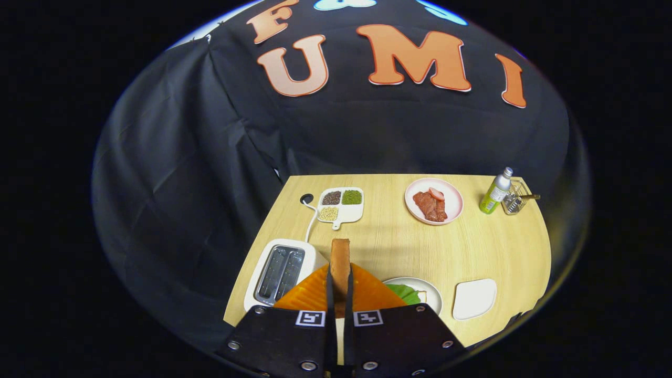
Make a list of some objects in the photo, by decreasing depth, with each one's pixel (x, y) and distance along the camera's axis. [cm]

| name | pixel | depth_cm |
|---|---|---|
| white divided tray | [347, 213] | 57.8 |
| white plate | [454, 201] | 53.0 |
| red meat slice | [432, 208] | 50.0 |
| green lettuce leaf | [408, 294] | 32.3 |
| white toaster | [282, 264] | 31.9 |
| white plate | [434, 298] | 30.3 |

